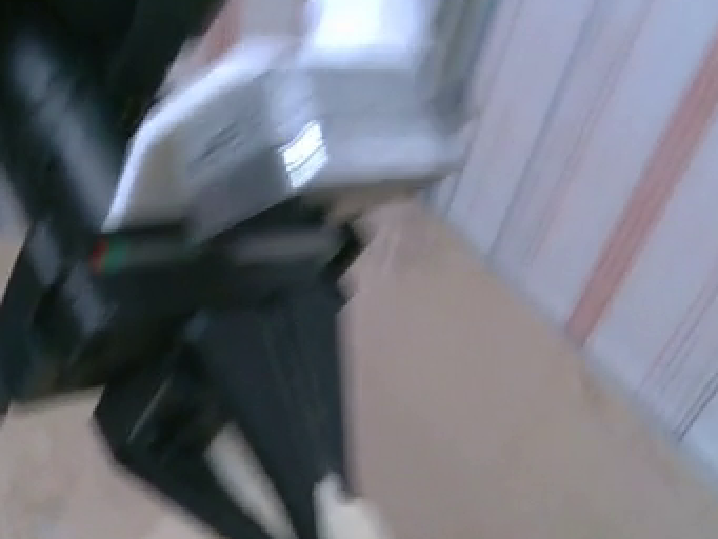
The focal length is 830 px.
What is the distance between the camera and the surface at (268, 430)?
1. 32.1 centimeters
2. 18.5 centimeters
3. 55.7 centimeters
2
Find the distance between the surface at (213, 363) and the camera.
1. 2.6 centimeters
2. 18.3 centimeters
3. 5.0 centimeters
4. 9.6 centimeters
2
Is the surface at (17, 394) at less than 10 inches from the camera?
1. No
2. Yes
2
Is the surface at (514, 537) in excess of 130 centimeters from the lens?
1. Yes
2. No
2
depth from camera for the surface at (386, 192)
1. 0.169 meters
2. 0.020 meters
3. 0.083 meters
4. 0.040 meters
1
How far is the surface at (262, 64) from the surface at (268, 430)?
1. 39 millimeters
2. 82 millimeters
2
